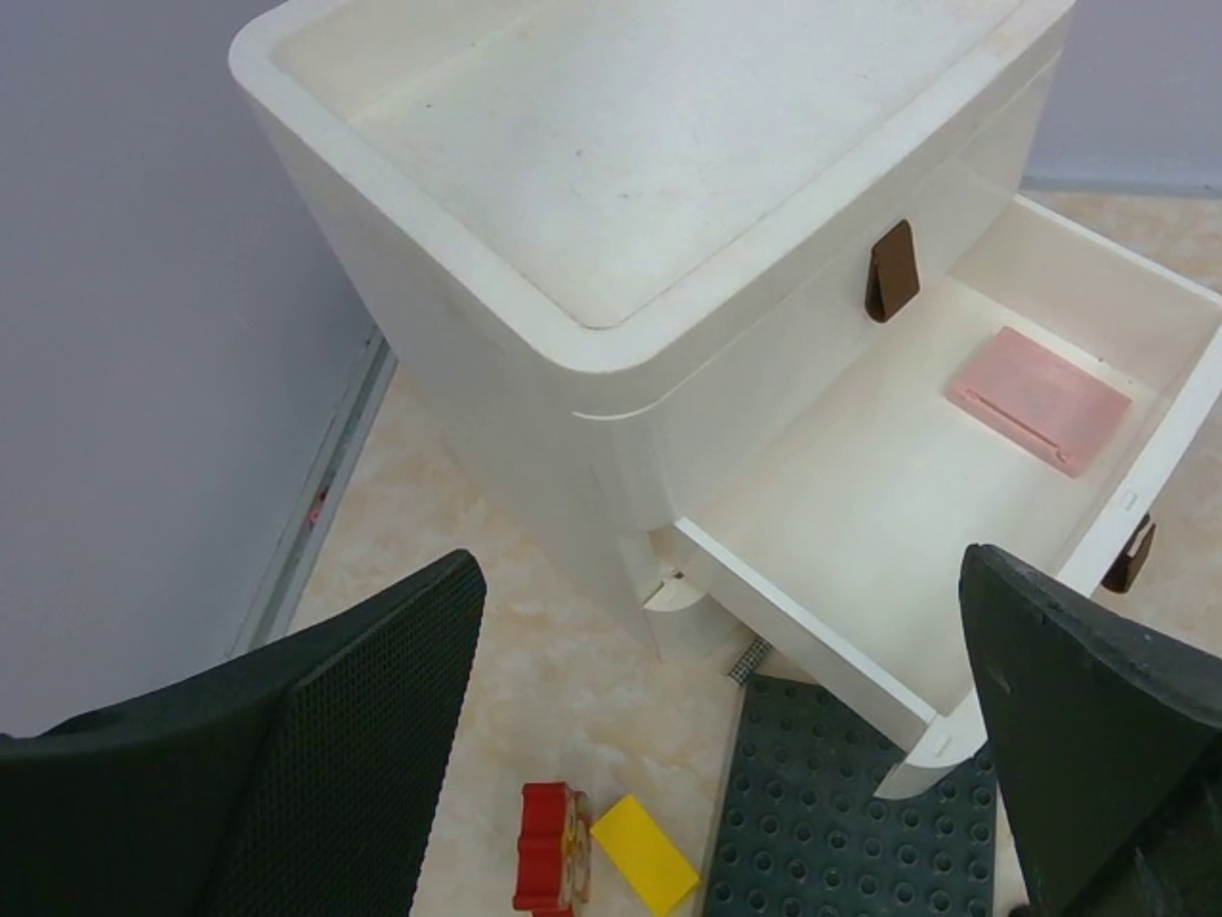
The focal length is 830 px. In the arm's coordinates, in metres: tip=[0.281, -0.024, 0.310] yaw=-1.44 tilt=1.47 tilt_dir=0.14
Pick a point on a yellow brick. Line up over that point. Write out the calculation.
Yellow brick: pixel (636, 845)
Spot straight below the gripper: (744, 846)
Offset right in the picture: about -0.050 m
Offset up in the picture: about -0.002 m
Picture right, in the arm's axes = (cos(yaw), sin(yaw)) = (cos(-1.44), sin(-1.44)) = (0.130, -0.991)
Picture up, in the arm's axes = (-sin(yaw), cos(yaw)) = (0.991, 0.130)
Move = offset right * picture right + offset up * picture up = -0.050 * (0.130, -0.991) + (-0.002) * (0.991, 0.130) = (-0.008, 0.049) m
Goal = tip + move = (0.281, -0.024) + (-0.008, 0.049) = (0.273, 0.025) m
Distance to move = sqrt((-0.008)^2 + 0.049^2) = 0.050 m
Lined up before moving (within 0.02 m)? 0.050 >= 0.02, so no
